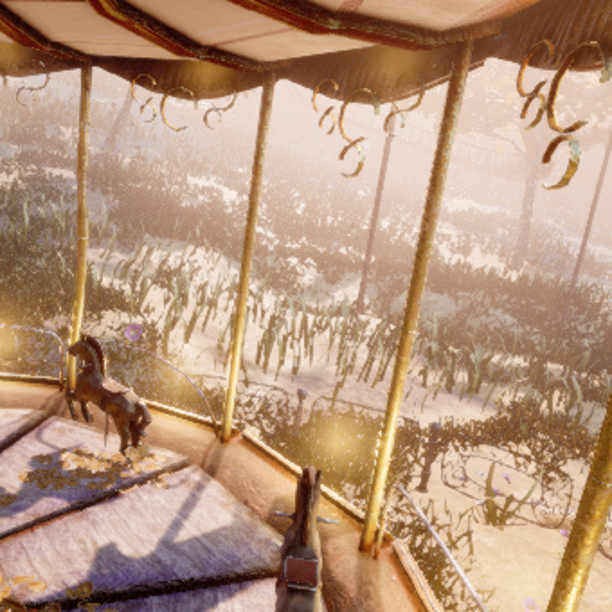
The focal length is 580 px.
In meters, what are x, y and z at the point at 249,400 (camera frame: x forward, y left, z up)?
(10.09, 1.04, -1.70)

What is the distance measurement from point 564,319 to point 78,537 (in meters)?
21.0

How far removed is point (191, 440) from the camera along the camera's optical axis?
18.0 feet

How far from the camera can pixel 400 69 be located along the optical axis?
4.15m

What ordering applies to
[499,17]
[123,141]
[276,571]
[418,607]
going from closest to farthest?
1. [499,17]
2. [418,607]
3. [276,571]
4. [123,141]

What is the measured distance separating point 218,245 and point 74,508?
18425 millimetres

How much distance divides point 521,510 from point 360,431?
2.90 m

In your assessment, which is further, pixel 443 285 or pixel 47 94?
pixel 47 94

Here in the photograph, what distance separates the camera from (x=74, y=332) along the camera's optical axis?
594cm

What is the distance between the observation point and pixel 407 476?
8.07 metres

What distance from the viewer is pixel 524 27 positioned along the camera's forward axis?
329 centimetres

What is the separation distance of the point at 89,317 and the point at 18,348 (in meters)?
1.68

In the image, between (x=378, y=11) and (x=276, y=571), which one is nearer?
(x=378, y=11)

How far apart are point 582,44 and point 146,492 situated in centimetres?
415

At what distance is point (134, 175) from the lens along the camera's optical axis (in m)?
31.3

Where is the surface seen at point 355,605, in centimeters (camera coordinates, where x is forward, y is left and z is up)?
(359, -30, -192)

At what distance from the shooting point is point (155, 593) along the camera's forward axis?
138 inches

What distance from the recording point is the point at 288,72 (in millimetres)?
5068

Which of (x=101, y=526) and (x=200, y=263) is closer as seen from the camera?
(x=101, y=526)

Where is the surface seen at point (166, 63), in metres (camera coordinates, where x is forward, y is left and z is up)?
(5.47, 1.33, 2.25)

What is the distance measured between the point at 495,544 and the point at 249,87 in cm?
602

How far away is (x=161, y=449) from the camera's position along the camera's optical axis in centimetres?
531

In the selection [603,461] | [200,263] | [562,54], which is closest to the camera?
[603,461]
